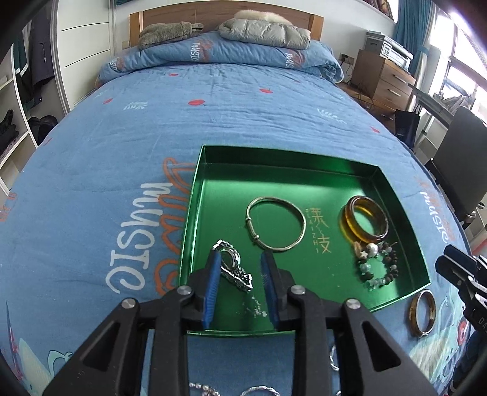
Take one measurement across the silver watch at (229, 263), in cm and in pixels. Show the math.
Real size ≈ 5.5 cm
Edge pixels: (217, 241), (245, 292)
Size in the image = √((245 - 217)² + (292 - 241)²) = 58 px
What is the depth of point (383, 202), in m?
0.245
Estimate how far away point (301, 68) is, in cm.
87.5
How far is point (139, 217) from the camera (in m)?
0.198
